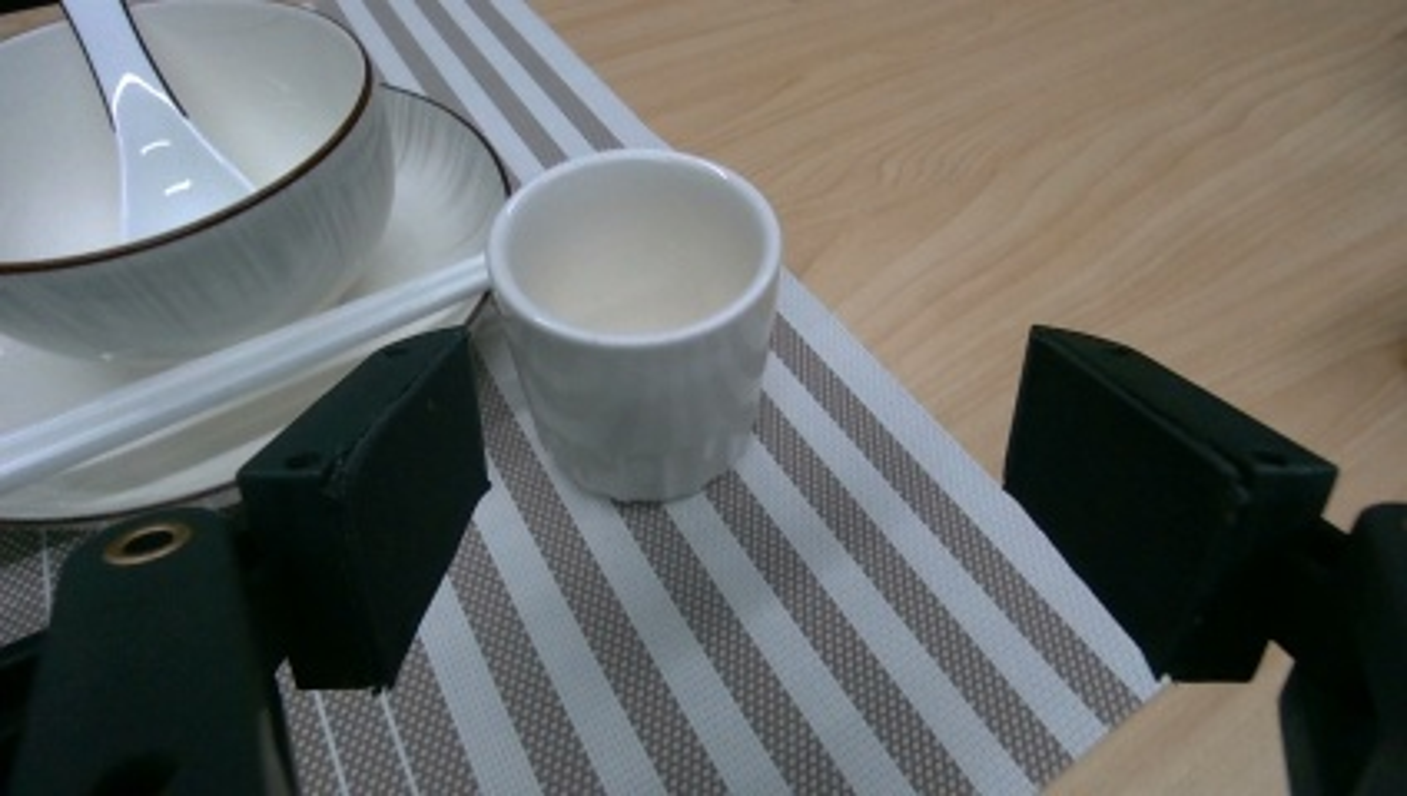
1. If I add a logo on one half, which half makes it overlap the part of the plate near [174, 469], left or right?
left
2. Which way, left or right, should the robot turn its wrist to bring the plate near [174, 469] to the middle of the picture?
left
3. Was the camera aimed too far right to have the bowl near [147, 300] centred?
yes
